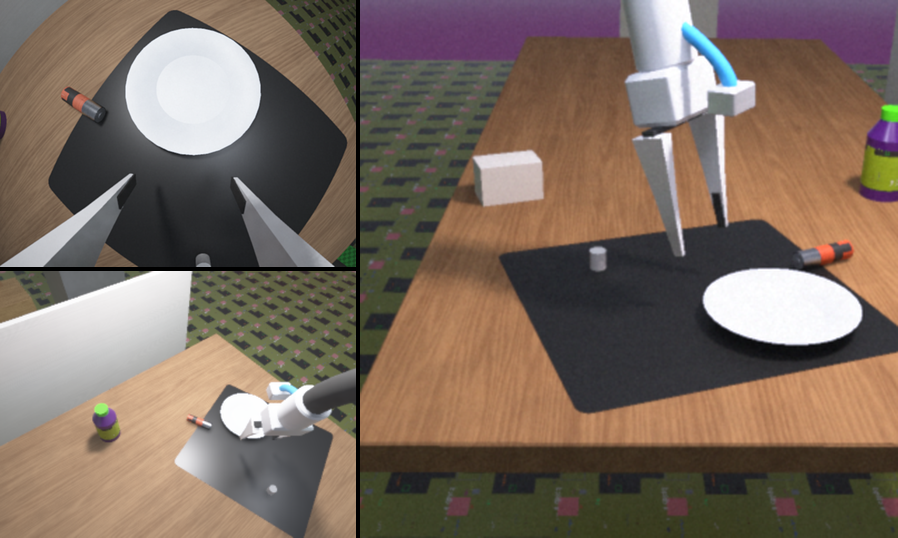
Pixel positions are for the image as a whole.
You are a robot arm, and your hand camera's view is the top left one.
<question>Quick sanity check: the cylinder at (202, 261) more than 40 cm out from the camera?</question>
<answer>No</answer>
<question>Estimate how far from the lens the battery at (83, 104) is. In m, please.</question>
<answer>0.19</answer>
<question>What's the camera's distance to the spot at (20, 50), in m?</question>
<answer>0.24</answer>
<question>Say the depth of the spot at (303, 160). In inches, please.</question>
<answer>7</answer>
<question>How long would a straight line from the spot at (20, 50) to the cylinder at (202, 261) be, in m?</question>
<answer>0.50</answer>
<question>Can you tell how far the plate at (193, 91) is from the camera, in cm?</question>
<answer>20</answer>
